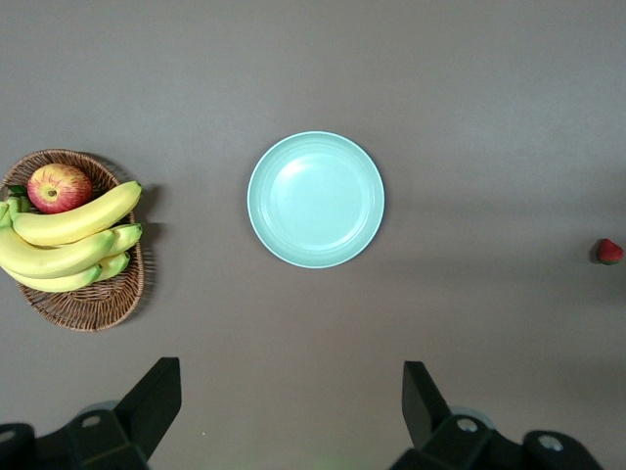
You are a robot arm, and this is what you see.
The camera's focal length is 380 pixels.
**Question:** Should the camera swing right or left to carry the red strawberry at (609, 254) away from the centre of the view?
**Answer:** left

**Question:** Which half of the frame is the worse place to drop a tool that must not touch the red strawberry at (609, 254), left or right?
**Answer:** right

